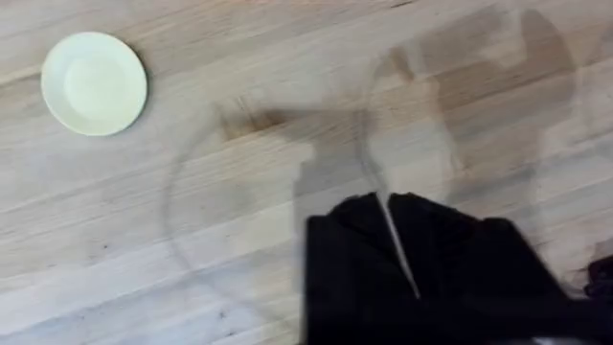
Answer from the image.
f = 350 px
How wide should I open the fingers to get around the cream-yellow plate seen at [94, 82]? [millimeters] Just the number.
122
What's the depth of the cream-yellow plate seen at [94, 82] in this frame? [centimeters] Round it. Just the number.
40
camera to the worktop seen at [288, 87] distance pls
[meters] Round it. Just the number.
0.41
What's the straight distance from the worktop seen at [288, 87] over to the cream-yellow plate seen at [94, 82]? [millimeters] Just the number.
222
